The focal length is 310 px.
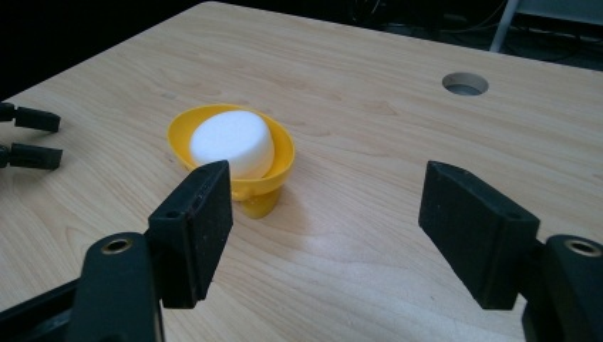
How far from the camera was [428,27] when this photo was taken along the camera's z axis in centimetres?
167.4

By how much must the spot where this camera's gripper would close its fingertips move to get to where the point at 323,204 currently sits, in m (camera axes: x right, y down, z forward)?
(0.011, 0.020, 0.152)

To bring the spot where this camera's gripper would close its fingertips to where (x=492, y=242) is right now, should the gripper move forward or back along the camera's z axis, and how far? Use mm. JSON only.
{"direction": "back", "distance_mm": 40}

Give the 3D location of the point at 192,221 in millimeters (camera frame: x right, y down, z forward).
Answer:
(-25, 12, 72)

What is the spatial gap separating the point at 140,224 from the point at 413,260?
22.8 centimetres

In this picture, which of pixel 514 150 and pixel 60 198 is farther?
pixel 60 198

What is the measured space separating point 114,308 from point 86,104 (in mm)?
468

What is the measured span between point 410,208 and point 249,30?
0.421m

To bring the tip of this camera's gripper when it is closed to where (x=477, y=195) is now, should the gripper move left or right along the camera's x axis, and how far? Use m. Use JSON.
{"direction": "right", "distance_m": 0.036}

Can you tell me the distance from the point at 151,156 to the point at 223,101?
0.110 meters

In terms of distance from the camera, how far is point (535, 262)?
0.222ft

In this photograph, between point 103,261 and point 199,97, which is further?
point 199,97

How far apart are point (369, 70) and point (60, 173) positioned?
37.7 centimetres

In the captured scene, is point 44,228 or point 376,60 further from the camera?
point 376,60

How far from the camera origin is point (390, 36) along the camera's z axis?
455 mm

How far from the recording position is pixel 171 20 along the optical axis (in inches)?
23.49

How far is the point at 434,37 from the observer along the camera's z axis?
164.9 centimetres

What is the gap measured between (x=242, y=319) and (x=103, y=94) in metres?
0.389

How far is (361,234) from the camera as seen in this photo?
240 mm

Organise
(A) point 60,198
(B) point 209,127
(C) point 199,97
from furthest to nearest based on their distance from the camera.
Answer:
(C) point 199,97
(A) point 60,198
(B) point 209,127

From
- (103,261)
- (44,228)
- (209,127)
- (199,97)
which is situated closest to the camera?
(103,261)

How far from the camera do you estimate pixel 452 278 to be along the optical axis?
0.210m

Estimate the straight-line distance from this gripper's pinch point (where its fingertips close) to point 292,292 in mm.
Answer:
129

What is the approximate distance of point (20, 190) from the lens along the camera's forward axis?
319 millimetres

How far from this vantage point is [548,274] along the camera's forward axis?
63 millimetres

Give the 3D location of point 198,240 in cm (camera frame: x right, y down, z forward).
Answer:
(-2.5, 1.7, 7.5)

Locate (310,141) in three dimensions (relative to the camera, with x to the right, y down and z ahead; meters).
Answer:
(0.011, -0.031, 0.319)
